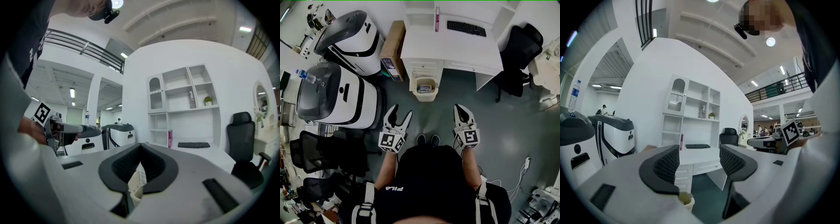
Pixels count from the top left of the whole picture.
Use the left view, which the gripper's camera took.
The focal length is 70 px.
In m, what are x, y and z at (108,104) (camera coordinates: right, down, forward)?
(-2.833, -0.531, 5.567)

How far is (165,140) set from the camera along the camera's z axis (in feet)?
3.74

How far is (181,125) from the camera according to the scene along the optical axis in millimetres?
1024

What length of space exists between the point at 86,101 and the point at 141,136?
507.7 cm

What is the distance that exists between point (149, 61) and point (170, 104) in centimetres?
142.7

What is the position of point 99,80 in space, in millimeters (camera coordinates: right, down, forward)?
(-1200, -881, 1689)

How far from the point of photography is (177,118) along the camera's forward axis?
3.539 feet

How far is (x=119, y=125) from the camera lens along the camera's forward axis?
1.28 meters

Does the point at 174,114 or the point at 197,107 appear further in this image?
the point at 174,114

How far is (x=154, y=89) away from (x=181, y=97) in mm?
518

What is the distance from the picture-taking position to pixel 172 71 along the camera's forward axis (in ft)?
3.18

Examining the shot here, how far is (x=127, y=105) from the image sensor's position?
1.98 m

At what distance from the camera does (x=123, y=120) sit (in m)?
2.03

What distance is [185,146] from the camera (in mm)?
763

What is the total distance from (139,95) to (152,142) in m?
1.15

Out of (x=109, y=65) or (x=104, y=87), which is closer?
(x=109, y=65)

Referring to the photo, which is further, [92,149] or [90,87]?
[90,87]
